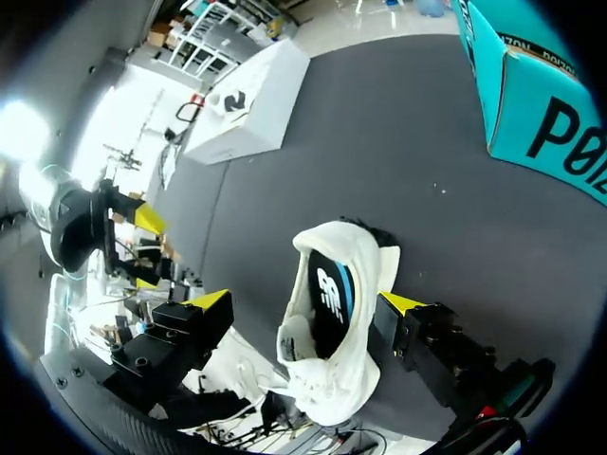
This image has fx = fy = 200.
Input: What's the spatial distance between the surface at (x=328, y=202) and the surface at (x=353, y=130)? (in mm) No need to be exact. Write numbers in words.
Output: one hundred twenty-four millimetres
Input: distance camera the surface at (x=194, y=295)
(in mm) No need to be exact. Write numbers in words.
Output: one thousand five hundred seventy-nine millimetres
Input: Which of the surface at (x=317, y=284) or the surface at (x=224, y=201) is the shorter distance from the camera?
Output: the surface at (x=317, y=284)
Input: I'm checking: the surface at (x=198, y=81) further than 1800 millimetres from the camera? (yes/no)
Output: yes
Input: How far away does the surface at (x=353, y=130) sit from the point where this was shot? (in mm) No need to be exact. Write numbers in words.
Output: two hundred eighty-nine millimetres
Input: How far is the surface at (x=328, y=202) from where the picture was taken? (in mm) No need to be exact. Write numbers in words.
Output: two hundred ninety-five millimetres
